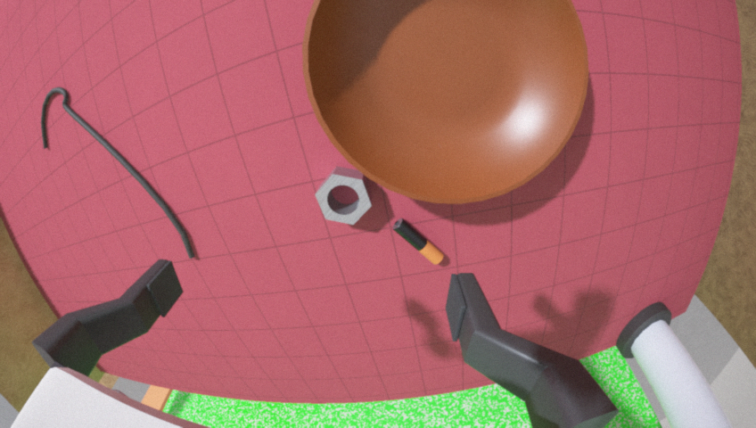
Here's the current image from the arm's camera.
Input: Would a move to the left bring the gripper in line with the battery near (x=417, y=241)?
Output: no
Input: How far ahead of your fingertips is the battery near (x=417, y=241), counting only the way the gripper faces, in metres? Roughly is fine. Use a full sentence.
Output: The axial distance from the jaws to the battery near (x=417, y=241) is 0.11 metres.
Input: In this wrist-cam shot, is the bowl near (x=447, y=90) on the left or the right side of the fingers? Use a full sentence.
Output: In this image, the bowl near (x=447, y=90) sits on the gripper's right.
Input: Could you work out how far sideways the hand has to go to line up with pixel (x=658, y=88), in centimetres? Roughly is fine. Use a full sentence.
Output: The lateral offset of pixel (x=658, y=88) from the gripper fingertips is 26 centimetres to the right.
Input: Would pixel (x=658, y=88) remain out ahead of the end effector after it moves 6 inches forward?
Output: no
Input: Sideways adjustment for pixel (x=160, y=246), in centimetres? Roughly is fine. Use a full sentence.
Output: The arm's lateral step to align the jaws with pixel (x=160, y=246) is 18 centimetres to the left.
